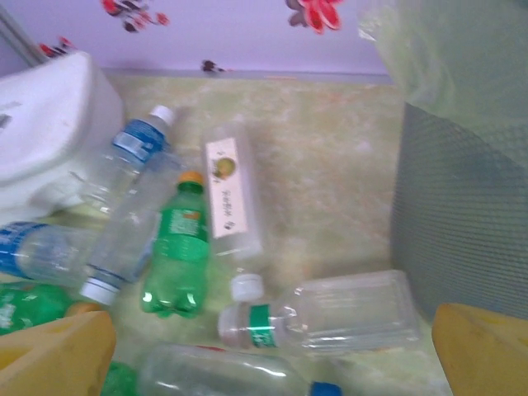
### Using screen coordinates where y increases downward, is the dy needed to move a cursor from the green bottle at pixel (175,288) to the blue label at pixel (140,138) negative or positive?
Negative

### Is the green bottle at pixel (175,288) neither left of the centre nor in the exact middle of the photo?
No

